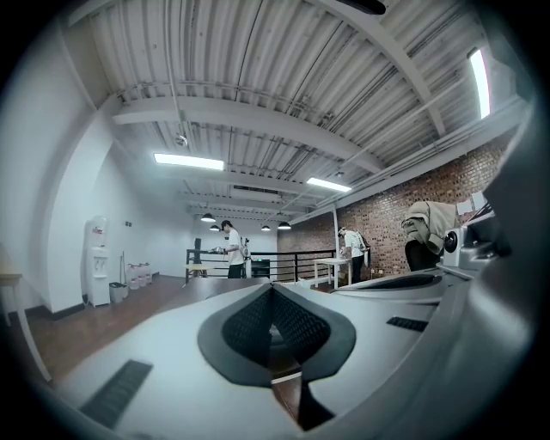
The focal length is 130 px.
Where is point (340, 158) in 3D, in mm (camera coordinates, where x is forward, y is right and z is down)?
(2620, 1579, -1355)

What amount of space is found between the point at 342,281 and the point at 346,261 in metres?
1.039

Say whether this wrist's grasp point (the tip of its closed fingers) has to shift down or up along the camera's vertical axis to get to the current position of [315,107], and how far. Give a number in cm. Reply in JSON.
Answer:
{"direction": "up", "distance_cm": 167.1}

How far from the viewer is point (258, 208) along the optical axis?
5.231m

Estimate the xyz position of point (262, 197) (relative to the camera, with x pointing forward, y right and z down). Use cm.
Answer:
(405.9, -30.2, -64.1)

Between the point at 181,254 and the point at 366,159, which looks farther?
the point at 181,254

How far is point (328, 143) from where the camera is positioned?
182.3 cm

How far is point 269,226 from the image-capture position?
633.2 cm

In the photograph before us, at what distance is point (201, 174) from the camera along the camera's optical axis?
291.5cm

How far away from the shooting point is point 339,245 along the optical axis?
402.8cm

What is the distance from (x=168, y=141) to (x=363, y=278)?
18.886 feet

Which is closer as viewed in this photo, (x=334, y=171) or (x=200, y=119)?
(x=200, y=119)

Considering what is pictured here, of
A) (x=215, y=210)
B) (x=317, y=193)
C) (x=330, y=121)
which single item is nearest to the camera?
(x=330, y=121)

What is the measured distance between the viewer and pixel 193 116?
4.073 feet

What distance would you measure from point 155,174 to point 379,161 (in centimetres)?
555.6

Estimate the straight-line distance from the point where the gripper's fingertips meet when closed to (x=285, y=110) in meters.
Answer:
2.228

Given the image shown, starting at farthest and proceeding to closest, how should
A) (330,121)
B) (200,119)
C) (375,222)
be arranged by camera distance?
(375,222)
(330,121)
(200,119)

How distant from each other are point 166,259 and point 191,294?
422.7 centimetres

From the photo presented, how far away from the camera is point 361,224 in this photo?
11.143 feet

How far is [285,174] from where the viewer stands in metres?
3.444

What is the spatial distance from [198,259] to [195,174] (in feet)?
7.628

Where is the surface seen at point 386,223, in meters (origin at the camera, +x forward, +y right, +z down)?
(2.702, 2.950, 0.147)

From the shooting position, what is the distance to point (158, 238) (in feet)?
10.231

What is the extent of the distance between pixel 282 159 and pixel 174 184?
140.97 inches

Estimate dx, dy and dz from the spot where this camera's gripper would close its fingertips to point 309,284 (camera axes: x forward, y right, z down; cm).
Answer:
(298.8, 98.2, 169.9)

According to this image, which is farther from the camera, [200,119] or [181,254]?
[181,254]

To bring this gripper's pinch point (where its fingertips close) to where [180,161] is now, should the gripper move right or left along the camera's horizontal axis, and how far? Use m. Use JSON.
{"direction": "left", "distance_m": 1.477}
